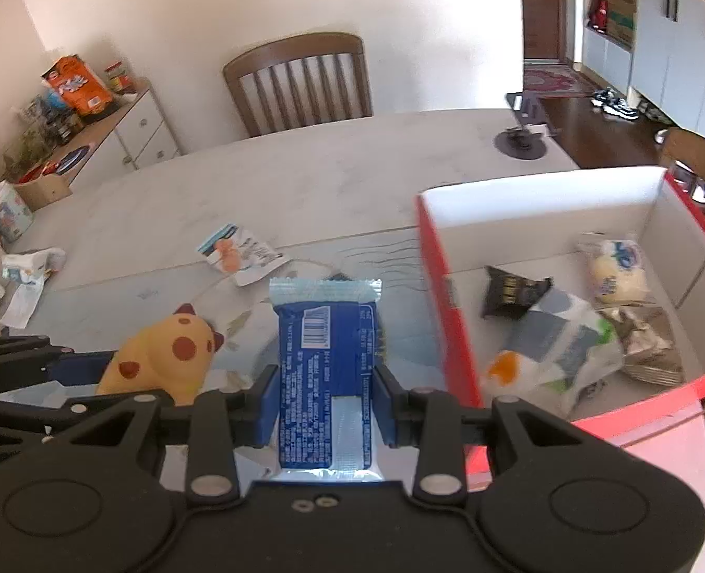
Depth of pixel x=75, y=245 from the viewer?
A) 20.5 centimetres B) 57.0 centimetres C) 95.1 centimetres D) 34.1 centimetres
B
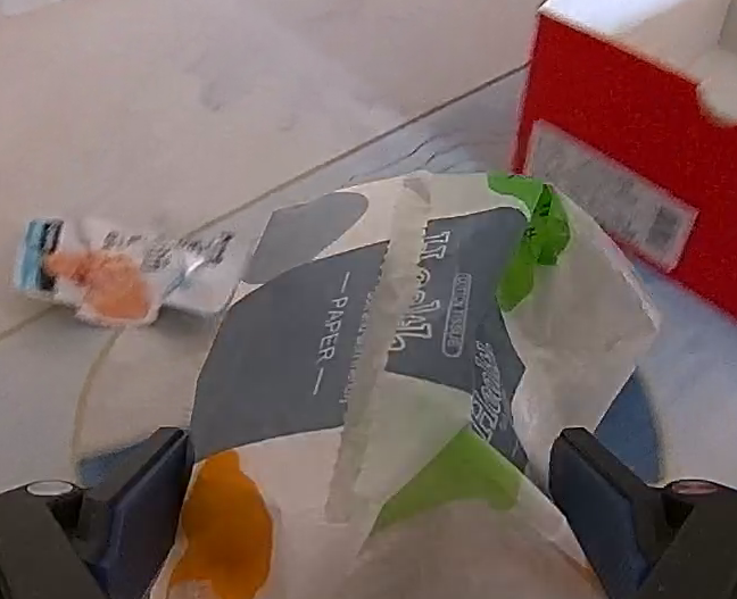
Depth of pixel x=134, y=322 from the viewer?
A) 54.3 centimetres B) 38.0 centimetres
B
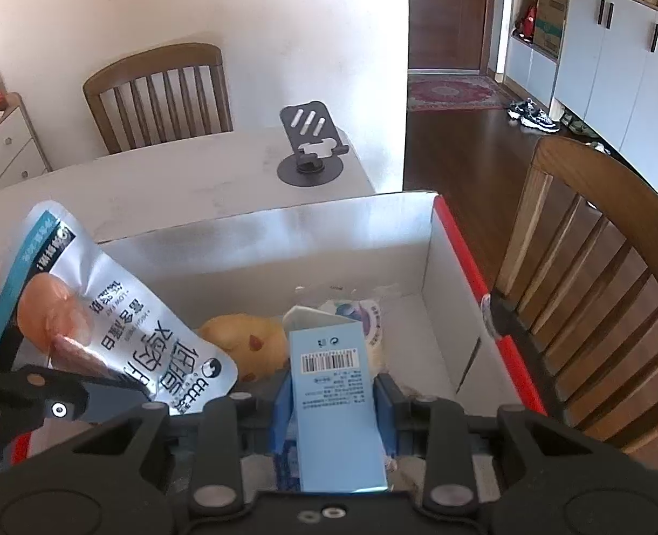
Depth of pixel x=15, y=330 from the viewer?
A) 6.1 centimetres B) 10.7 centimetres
B
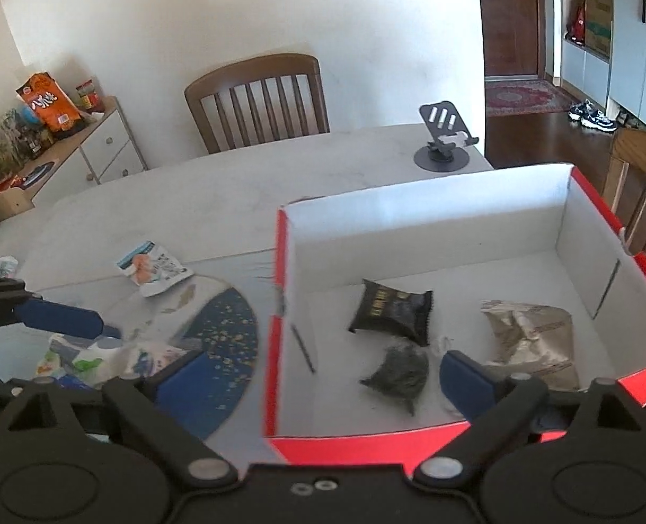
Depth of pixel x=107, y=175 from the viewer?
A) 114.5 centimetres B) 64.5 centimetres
A
